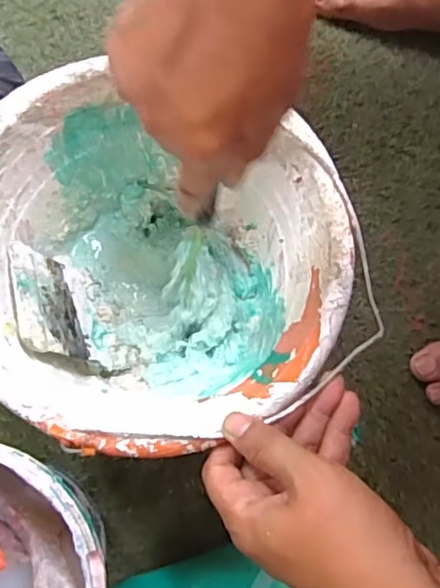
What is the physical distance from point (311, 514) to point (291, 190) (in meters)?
0.22

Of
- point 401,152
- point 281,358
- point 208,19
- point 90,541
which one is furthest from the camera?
point 401,152

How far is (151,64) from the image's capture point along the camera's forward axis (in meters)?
0.25

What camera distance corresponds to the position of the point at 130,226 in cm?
48.8

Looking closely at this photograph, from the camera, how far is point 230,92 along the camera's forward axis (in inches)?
9.89

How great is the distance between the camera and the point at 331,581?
0.25 m

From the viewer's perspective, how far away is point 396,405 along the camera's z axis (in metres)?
0.49

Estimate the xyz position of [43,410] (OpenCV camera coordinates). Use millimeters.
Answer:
(-99, 65, 313)

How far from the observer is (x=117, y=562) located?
41.4cm

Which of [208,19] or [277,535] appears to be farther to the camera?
[277,535]

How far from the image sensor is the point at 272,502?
28.1cm

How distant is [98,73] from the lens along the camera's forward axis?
36.7 cm

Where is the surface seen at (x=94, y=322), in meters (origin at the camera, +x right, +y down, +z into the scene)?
(-0.097, 0.022, 0.439)

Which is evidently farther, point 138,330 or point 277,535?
point 138,330

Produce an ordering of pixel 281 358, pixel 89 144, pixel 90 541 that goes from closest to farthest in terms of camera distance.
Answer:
1. pixel 90 541
2. pixel 281 358
3. pixel 89 144

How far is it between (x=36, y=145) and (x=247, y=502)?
26.2 centimetres

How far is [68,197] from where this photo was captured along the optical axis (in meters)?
0.44

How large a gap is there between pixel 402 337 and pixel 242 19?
1.107 feet

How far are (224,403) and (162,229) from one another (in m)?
0.19

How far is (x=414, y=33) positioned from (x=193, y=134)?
40.1cm

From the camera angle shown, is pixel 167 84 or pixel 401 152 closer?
pixel 167 84

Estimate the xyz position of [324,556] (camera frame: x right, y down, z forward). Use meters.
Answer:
(0.045, 0.114, 0.249)

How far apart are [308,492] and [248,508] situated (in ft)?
0.12
